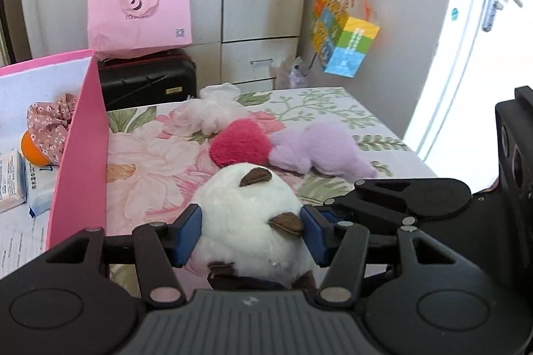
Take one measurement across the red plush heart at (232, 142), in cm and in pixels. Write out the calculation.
Real size: about 6.5 cm
Opposite edges: (209, 144), (270, 141)
Apparent size = sqrt((270 - 209)^2 + (144 - 141)^2) = 61 px
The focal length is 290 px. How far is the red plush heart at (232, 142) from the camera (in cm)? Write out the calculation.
Depth = focal length * real size / apparent size = 290 * 6.5 / 61 = 30.9 cm
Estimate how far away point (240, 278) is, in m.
0.14
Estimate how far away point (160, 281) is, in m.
0.06
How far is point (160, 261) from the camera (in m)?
0.07
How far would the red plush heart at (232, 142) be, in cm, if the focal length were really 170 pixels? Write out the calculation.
Depth = focal length * real size / apparent size = 170 * 6.5 / 61 = 18.1 cm
